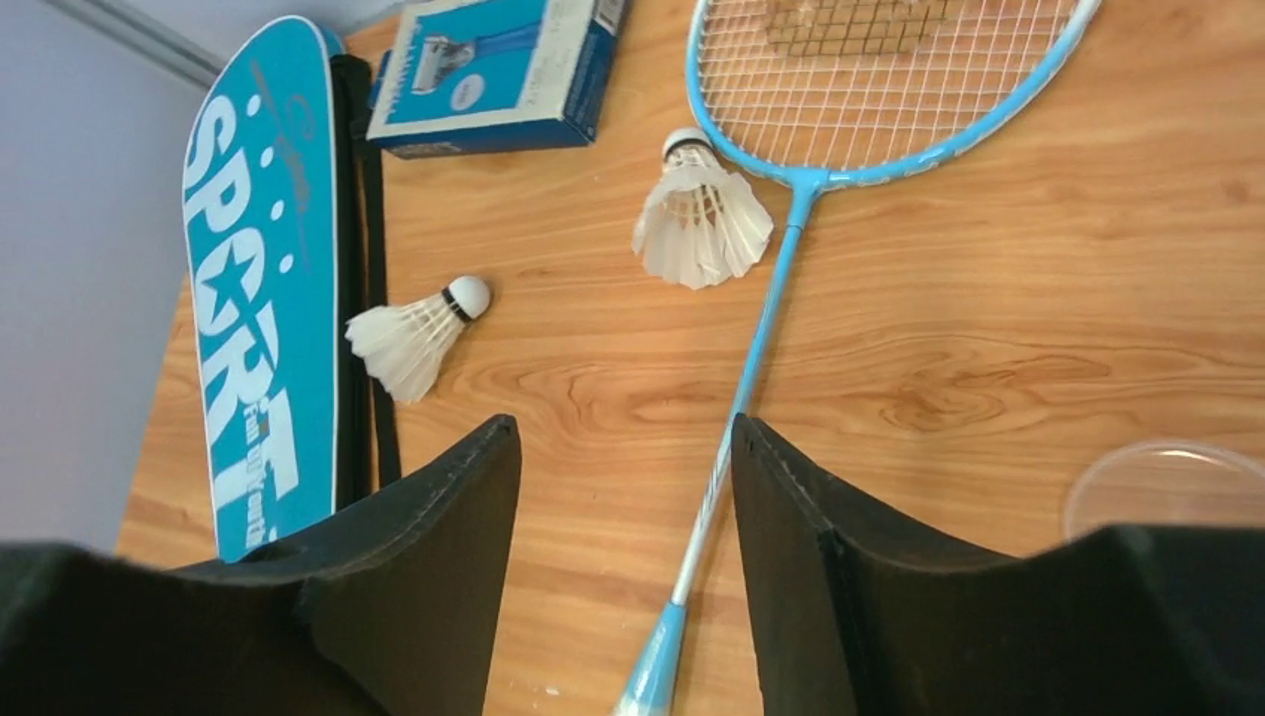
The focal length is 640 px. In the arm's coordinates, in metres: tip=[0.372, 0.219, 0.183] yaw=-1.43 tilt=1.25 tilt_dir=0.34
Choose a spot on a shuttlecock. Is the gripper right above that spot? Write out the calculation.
Shuttlecock: pixel (402, 336)
Spot straight below the gripper: (809, 494)
Offset right in the picture ≈ -0.222 m
Offset up in the picture ≈ 0.101 m
Picture right, in the arm's axes = (cos(yaw), sin(yaw)) = (cos(-1.43), sin(-1.43)) = (0.140, -0.990)
Picture up, in the arm's axes = (-sin(yaw), cos(yaw)) = (0.990, 0.140)
Move = offset right * picture right + offset up * picture up = -0.222 * (0.140, -0.990) + 0.101 * (0.990, 0.140) = (0.069, 0.234) m
New position = tip + move = (0.372, 0.219) + (0.069, 0.234) = (0.441, 0.453) m
Length of the move = sqrt(0.069^2 + 0.234^2) = 0.244 m
Lined up (within 0.02 m)? 0.244 >= 0.02, so no
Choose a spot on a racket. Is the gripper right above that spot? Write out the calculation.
Racket: pixel (849, 90)
Spot straight below the gripper: (809, 494)
Offset right in the picture ≈ 0.041 m
Offset up in the picture ≈ 0.191 m
Picture right, in the arm's axes = (cos(yaw), sin(yaw)) = (cos(-1.43), sin(-1.43)) = (0.140, -0.990)
Picture up, in the arm's axes = (-sin(yaw), cos(yaw)) = (0.990, 0.140)
Move = offset right * picture right + offset up * picture up = 0.041 * (0.140, -0.990) + 0.191 * (0.990, 0.140) = (0.195, -0.014) m
New position = tip + move = (0.372, 0.219) + (0.195, -0.014) = (0.567, 0.205) m
Length of the move = sqrt(0.195^2 + (-0.014)^2) = 0.196 m
Lined up (within 0.02 m)? 0.196 >= 0.02, so no
